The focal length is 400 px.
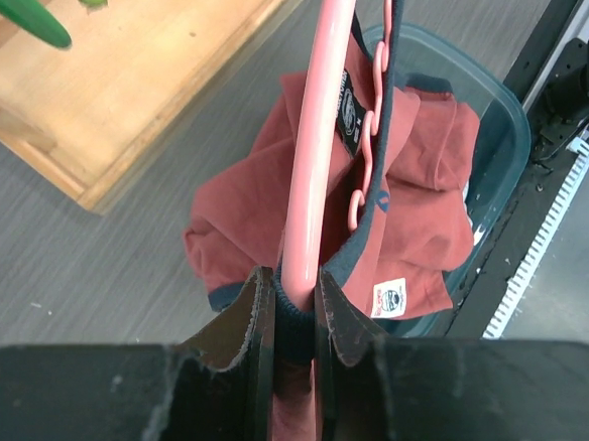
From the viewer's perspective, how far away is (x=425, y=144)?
36.0cm

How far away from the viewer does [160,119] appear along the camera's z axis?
0.437 metres

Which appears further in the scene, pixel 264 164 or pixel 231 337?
pixel 264 164

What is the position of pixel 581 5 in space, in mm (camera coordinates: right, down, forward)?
(432, -324, 586)

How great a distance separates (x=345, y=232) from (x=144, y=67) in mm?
414

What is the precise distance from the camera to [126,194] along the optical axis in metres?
0.474

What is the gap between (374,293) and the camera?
38.8 centimetres

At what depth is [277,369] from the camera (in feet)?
0.388

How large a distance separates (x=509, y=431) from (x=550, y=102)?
0.641m

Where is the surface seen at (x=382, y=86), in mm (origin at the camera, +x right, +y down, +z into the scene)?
(46, -70, 206)

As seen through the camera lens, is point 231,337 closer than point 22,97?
Yes

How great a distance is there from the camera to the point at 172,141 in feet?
1.596

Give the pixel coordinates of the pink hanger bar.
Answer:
(318,134)

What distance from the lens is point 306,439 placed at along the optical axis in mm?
133

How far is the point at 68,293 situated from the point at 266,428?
1.462ft

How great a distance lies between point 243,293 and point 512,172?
440mm

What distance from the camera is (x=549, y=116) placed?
545 mm
